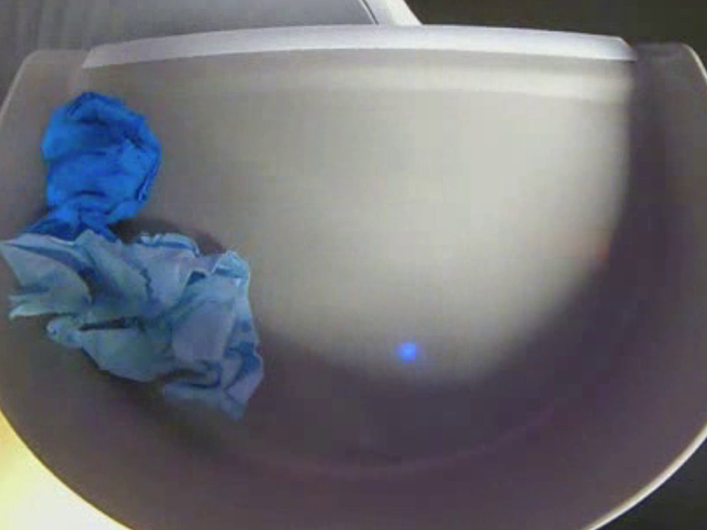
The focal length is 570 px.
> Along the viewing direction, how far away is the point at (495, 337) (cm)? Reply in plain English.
Along the camera's viewing axis, the point at (495, 337) is 15.2 centimeters out.
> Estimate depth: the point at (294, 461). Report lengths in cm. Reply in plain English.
Along the camera's viewing axis, the point at (294, 461) is 14.3 centimeters out.
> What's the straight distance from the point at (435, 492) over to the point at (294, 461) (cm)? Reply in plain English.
Measured in 3D, the distance from the point at (435, 492) to the point at (294, 461) is 4.0 centimeters.
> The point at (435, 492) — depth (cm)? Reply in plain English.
The point at (435, 492) sits 13.0 centimeters from the camera.
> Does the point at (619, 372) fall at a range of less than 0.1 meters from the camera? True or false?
false
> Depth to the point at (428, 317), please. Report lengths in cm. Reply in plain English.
Relative to the camera, the point at (428, 317) sits at a depth of 15.4 centimeters.
